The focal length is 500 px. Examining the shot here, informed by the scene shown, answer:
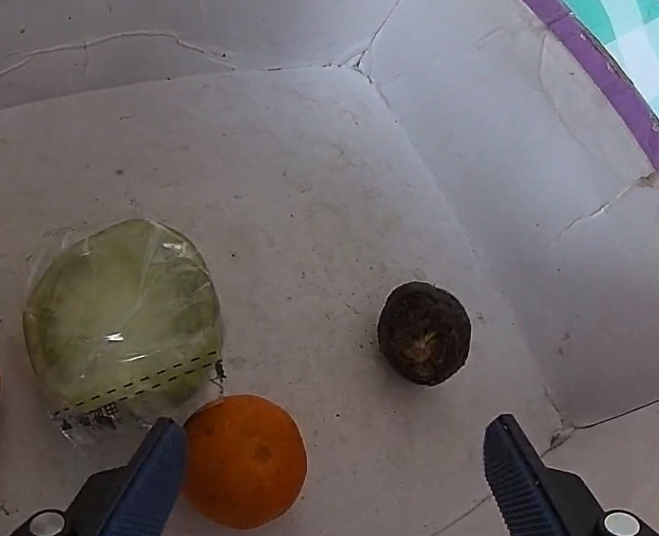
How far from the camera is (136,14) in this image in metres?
0.189

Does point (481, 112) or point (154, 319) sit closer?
point (154, 319)

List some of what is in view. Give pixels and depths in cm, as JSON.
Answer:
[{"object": "dark round fruit", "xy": [424, 334], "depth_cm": 18.6}, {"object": "wrapped green fruit", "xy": [126, 322], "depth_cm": 13.2}]

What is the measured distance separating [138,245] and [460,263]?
159 millimetres

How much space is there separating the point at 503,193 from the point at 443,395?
103mm

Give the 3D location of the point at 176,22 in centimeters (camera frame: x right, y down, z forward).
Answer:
(-7.1, -11.5, 20.4)

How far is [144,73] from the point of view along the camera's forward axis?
0.218 m

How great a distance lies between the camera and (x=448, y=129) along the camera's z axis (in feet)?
0.815

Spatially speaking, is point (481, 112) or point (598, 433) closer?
point (598, 433)

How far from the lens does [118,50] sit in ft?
0.657

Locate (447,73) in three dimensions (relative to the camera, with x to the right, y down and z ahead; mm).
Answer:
(61, -101, 239)

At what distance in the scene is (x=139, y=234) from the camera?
0.469ft

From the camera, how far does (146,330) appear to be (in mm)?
132

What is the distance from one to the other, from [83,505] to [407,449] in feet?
0.454

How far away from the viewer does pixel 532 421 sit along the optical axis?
0.214m

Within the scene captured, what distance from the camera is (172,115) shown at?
219 mm

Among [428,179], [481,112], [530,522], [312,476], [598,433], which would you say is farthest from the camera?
[428,179]

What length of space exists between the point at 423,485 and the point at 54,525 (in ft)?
0.490
